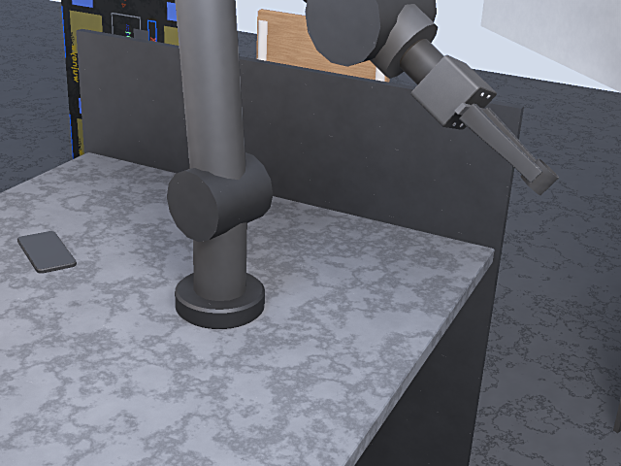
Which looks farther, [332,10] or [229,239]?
[229,239]

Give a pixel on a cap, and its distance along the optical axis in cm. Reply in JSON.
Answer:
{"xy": [542, 178], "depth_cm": 98.7}

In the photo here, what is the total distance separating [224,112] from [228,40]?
0.328 ft

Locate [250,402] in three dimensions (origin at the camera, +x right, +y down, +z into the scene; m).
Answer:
(-0.081, 0.229, 1.212)

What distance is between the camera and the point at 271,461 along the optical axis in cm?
110.5

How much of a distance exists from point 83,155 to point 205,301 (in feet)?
2.52

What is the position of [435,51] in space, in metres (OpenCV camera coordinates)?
(0.143, -0.207, 1.027)

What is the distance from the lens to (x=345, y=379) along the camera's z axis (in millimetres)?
1272

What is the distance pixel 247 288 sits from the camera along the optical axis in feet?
4.67

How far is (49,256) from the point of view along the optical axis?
1.55 meters

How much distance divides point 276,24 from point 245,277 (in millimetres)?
1378

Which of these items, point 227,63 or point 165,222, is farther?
point 165,222

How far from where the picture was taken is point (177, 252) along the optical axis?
160.0cm

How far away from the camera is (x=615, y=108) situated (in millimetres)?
4819

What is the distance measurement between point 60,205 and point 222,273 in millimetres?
546

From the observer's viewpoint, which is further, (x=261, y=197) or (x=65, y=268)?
(x=65, y=268)

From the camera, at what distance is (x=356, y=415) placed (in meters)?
1.20

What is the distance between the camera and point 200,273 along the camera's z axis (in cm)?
137.6
